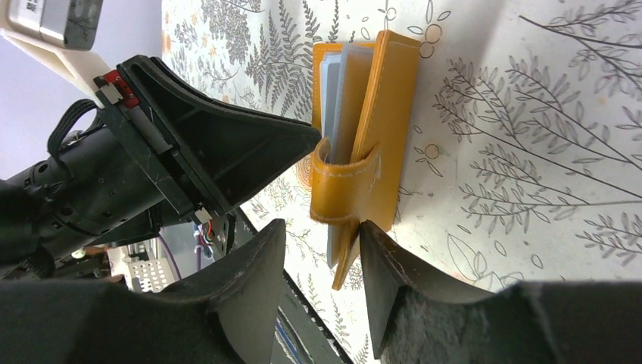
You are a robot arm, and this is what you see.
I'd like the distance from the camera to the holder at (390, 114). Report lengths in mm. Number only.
155
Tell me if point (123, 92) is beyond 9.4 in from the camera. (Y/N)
N
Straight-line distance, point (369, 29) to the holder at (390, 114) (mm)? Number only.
71
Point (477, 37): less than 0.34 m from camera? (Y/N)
Y
